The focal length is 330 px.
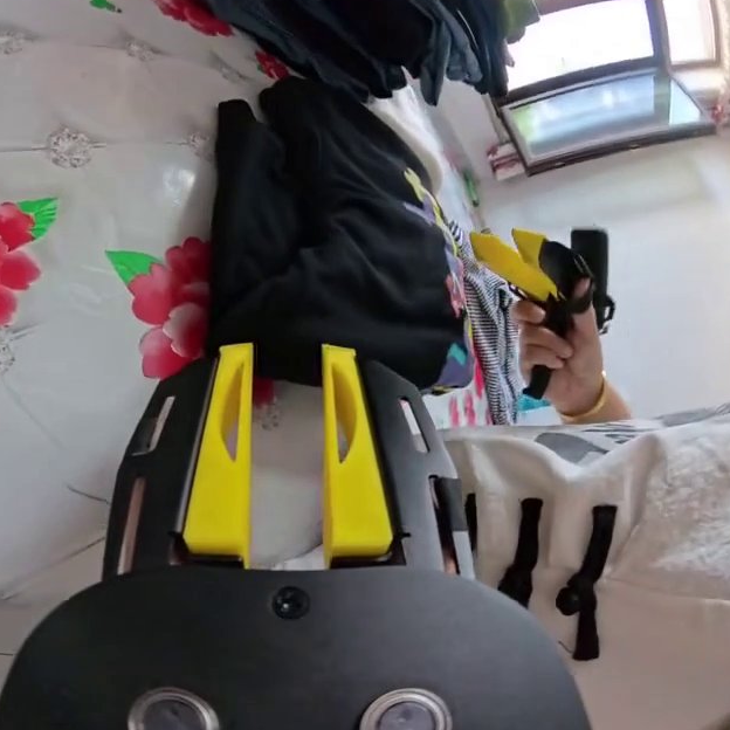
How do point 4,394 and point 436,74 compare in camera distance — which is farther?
point 436,74

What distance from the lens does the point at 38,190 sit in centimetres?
12.2

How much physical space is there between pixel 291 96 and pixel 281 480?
0.429 metres

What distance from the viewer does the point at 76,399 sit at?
14.3 cm

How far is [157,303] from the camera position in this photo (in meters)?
0.199

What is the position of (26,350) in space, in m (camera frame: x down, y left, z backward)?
(-0.006, 0.186, -0.119)

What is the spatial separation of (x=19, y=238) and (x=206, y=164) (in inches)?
7.29

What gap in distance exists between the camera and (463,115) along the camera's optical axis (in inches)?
71.21

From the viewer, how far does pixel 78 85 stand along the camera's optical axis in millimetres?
133

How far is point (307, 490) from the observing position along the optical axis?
0.300m

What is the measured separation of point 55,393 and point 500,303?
4.805 ft

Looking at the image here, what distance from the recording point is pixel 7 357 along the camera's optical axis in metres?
0.108

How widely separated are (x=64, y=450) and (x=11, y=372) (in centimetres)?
5.5

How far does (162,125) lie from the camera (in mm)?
206

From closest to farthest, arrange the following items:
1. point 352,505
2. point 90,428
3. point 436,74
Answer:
point 352,505 → point 90,428 → point 436,74

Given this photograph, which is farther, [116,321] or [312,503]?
[312,503]

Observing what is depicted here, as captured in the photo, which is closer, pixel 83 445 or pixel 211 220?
pixel 83 445

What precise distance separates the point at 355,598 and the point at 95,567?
0.628ft

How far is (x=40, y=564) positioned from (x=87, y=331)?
14.6 cm

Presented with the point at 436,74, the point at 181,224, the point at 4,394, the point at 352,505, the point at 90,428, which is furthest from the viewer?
the point at 436,74

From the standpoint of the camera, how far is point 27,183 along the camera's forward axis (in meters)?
0.114

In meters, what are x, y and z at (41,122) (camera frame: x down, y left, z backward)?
(-0.174, 0.218, -0.114)

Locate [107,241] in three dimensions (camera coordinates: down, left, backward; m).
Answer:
(-0.084, 0.172, -0.168)
